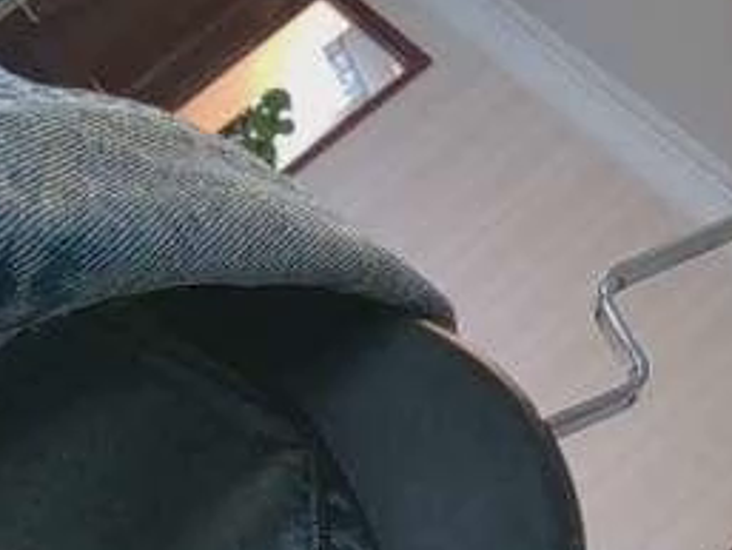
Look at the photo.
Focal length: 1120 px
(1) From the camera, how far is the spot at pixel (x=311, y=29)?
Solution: 206.2 in
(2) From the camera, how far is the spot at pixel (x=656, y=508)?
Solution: 138.6 in
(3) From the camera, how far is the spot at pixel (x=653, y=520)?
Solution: 138.0 in
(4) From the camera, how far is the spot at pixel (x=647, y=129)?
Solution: 167.9 in
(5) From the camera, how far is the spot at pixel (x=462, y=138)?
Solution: 179.4 in
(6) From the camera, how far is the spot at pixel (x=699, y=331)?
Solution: 149.4 in
